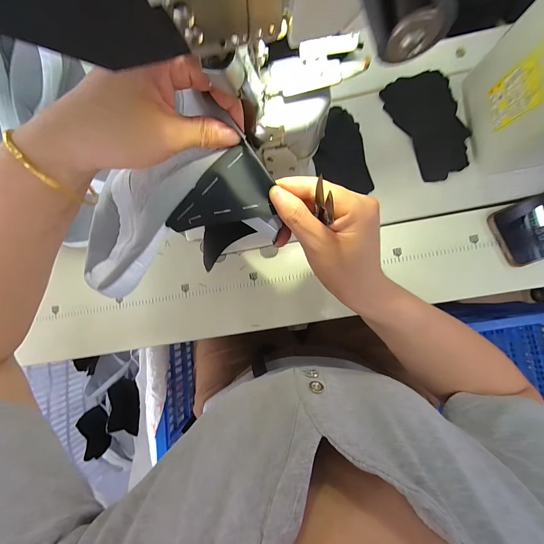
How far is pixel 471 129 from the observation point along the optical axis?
345 millimetres

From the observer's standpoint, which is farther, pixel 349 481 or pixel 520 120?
pixel 520 120

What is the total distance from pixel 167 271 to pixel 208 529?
302 mm

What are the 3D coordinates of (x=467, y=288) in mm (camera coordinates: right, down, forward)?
(276, 23, 377)

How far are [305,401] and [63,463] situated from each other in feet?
0.620

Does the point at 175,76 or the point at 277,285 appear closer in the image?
the point at 175,76

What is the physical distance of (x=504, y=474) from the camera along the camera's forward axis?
0.184m

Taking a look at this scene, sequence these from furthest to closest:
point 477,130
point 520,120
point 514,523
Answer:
point 477,130, point 520,120, point 514,523

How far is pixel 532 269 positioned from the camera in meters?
0.341

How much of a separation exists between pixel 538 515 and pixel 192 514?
8.09 inches

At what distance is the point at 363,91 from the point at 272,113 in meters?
0.239

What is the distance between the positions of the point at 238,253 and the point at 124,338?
0.208m

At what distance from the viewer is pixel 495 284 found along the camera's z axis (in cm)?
36.4

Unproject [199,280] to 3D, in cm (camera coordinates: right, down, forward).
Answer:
(-10.3, 1.2, 38.0)

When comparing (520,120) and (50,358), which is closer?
(520,120)

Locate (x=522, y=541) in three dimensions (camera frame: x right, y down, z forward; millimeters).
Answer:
(134, 145, 143)

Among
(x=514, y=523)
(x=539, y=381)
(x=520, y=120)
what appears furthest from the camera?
(x=539, y=381)

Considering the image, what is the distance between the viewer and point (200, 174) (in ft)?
0.688

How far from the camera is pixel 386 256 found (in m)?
0.367

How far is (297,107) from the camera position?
198 millimetres

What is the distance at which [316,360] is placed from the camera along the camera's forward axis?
0.425 m

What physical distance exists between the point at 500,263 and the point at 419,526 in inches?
13.17

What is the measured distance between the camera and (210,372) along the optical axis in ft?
1.676
